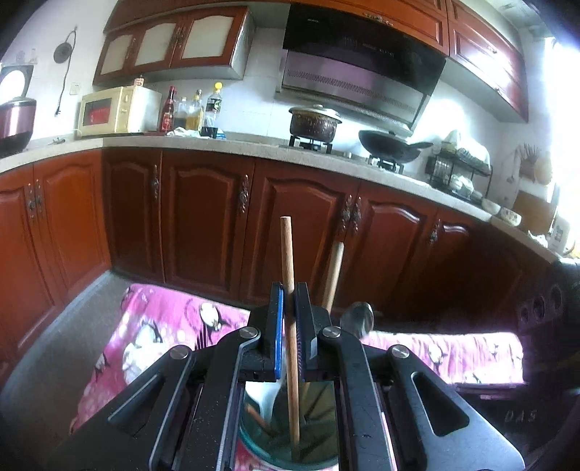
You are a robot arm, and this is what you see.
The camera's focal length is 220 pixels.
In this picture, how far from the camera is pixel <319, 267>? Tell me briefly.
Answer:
Roughly 95.2 centimetres.
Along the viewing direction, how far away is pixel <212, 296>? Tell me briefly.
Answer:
It's 104.1 centimetres away.
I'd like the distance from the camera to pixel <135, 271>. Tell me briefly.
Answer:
It's about 100.8 centimetres away.
